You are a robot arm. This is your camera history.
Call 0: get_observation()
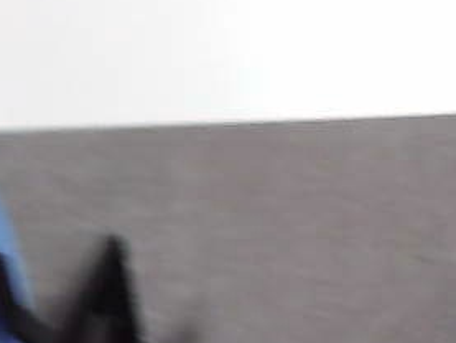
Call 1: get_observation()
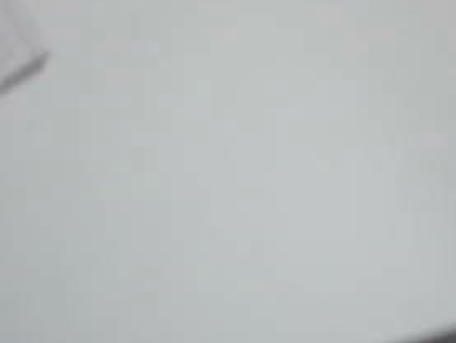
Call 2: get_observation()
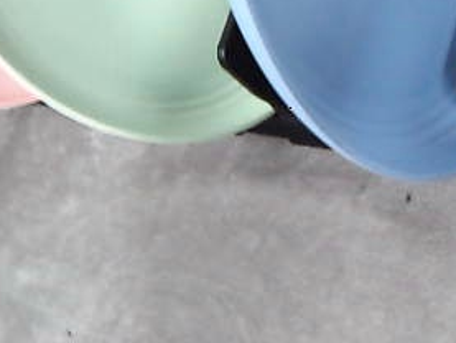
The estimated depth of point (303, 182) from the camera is thirty-eight centimetres.
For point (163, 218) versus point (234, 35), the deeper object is point (163, 218).
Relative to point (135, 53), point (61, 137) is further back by eleven centimetres.
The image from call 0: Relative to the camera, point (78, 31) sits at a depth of seventy-three centimetres.
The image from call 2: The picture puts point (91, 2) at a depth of thirty-seven centimetres.
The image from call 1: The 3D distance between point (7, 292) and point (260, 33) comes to fifty-one centimetres.
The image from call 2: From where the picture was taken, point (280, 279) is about thirty-seven centimetres away.
